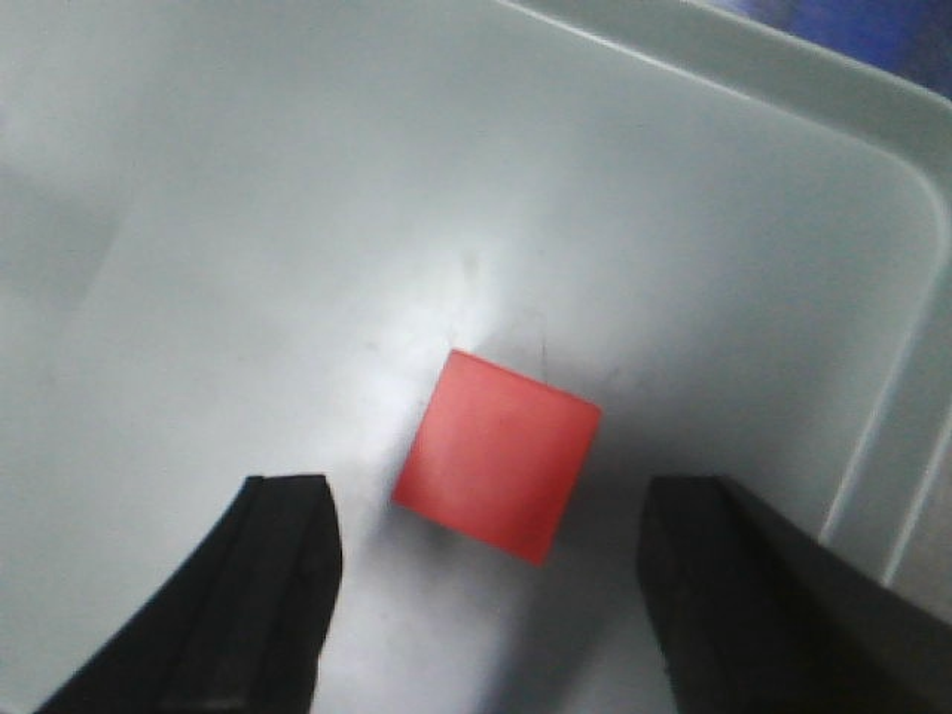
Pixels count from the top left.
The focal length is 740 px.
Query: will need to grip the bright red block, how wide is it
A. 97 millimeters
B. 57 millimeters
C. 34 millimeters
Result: C
